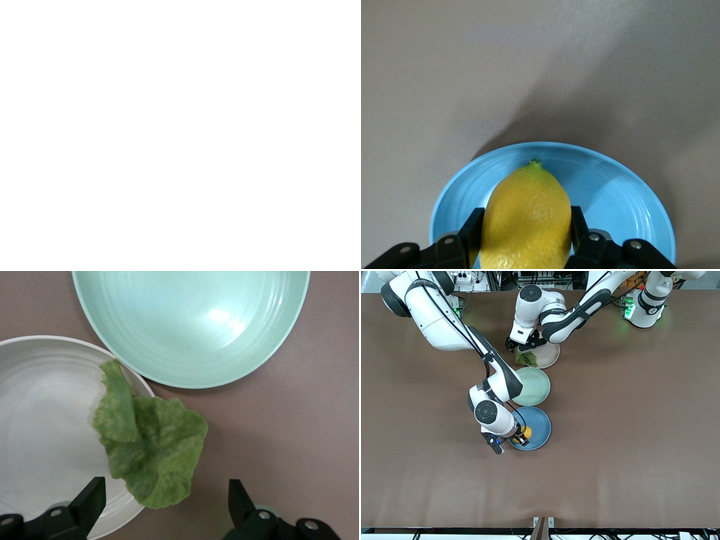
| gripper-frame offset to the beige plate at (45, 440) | Left 12 cm, then up 3 cm, then forward 5 cm |
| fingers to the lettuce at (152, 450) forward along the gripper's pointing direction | 5 cm |
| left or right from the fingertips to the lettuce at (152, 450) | Left |
